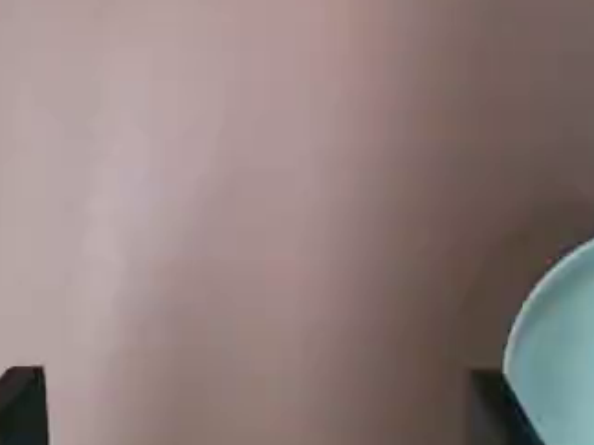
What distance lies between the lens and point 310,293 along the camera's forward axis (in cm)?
47.1

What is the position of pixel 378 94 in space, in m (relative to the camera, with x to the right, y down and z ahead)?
(0.050, -0.079, 0.432)

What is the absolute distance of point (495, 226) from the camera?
0.445 m

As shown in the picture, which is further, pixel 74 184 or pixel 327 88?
pixel 74 184

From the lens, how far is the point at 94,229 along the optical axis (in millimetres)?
476

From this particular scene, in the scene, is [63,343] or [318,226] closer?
[318,226]

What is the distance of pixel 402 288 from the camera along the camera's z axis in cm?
46.3

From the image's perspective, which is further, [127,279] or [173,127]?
[127,279]

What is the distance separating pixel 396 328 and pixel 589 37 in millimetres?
216

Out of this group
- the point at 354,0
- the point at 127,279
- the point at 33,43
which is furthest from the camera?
the point at 127,279

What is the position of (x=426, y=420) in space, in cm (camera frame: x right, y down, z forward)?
(8.5, 13.0, 48.5)

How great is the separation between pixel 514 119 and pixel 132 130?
0.784ft

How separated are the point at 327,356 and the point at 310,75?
0.606 ft

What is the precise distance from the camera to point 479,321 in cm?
46.3

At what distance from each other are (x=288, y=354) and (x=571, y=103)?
0.789 ft

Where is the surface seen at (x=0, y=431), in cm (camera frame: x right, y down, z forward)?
(-5.0, 3.5, 12.3)

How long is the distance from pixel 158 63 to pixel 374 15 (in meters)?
0.138

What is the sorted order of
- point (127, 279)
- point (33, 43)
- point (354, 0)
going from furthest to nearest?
point (127, 279), point (33, 43), point (354, 0)

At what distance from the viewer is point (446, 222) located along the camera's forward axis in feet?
1.471

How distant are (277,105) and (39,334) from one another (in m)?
0.232

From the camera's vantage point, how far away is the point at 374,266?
46.1cm

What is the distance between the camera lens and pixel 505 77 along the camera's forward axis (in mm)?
421

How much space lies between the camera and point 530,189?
1.433 feet
